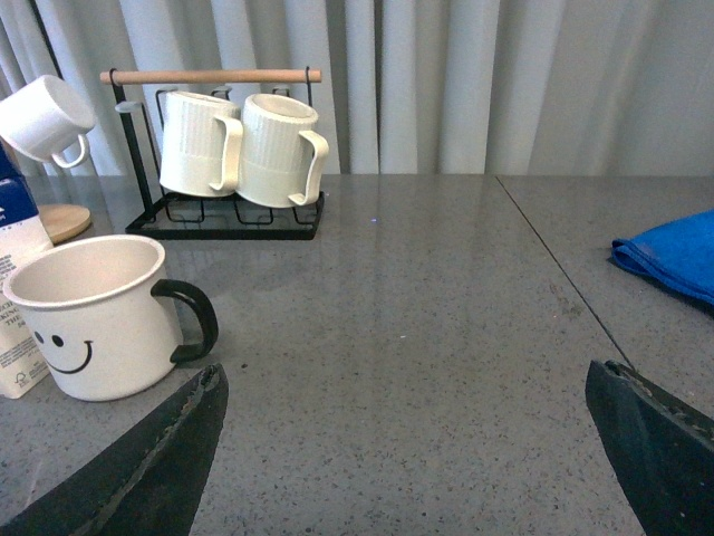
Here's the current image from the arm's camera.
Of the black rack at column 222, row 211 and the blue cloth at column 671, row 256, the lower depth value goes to the blue cloth.
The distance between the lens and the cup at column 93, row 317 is 267 millimetres.
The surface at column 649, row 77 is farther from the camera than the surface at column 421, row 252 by 187 millimetres.
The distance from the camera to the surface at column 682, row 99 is 690 millimetres.
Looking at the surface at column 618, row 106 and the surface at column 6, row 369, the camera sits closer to the surface at column 6, row 369.
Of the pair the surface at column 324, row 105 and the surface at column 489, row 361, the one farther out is the surface at column 324, row 105.
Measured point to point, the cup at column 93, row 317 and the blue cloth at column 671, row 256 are 503 millimetres apart.
